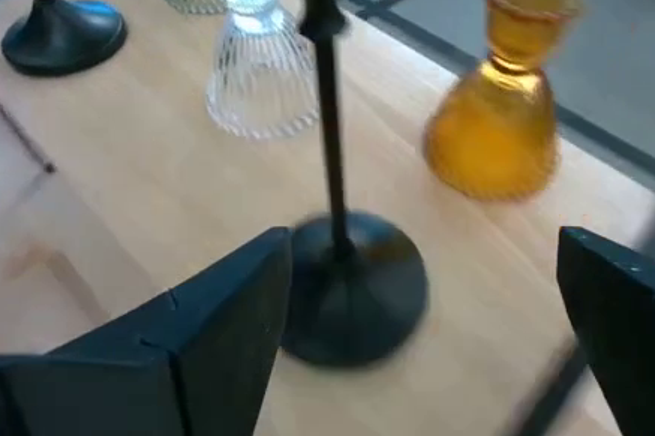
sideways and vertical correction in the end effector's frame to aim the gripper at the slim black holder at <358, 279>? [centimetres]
Left 2.2 centimetres, then down 4.8 centimetres.
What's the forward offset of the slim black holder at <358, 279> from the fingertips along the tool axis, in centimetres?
Roughly 6.4 centimetres.
